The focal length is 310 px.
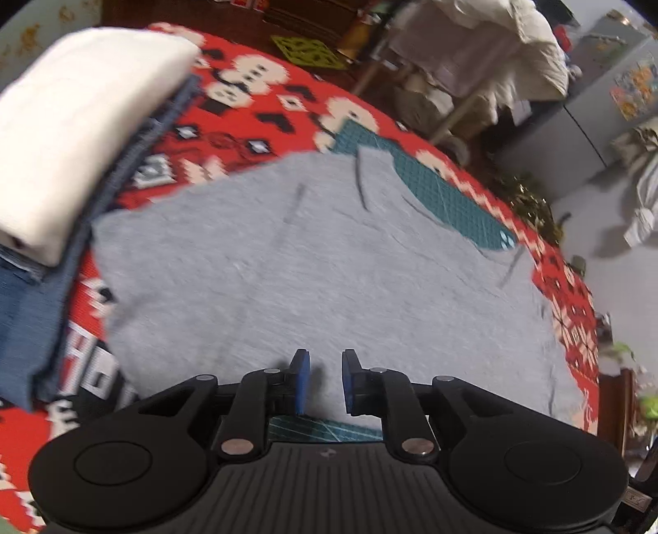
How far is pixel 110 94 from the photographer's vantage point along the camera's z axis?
0.129 meters

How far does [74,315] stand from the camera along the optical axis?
147mm

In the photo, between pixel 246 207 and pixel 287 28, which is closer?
pixel 246 207

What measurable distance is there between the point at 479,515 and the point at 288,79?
1.333 ft

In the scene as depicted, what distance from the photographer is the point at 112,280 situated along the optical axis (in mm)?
153

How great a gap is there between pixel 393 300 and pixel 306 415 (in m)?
0.113

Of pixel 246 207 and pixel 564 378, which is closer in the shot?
pixel 246 207

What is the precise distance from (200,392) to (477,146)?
1.942m

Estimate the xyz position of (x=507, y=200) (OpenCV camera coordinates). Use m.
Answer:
(0.924, -0.446, 1.347)

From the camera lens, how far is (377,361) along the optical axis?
0.728 feet

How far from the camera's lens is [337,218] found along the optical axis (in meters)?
0.247

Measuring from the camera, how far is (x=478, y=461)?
0.167 feet

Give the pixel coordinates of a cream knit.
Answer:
(78, 123)

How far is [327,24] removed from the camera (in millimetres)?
1189

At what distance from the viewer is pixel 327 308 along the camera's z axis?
0.218 metres

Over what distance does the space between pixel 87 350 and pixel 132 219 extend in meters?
0.093

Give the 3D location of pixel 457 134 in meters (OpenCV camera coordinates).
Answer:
(0.753, -0.890, 1.514)

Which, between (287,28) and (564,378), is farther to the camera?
(287,28)
